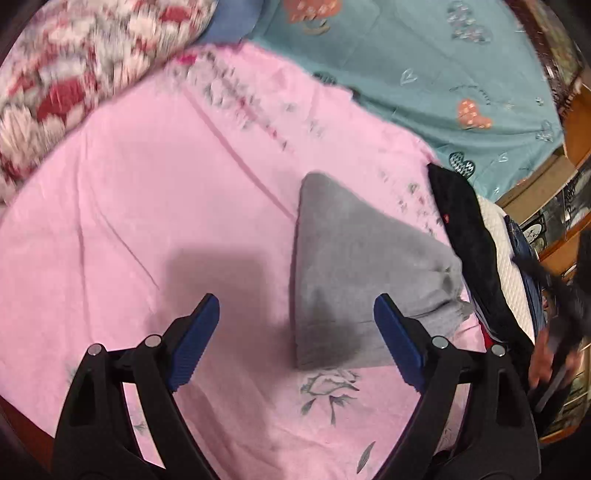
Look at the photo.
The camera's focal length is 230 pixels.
The photo places point (188, 273) at a depth of 18.5 cm.
Of the pair point (252, 165) and point (402, 288), the one farther out is point (252, 165).
Of point (481, 284) and point (427, 372), the one in front from the camera's view is point (427, 372).
The estimated distance from point (252, 165) to point (188, 273) is 16.7 cm.
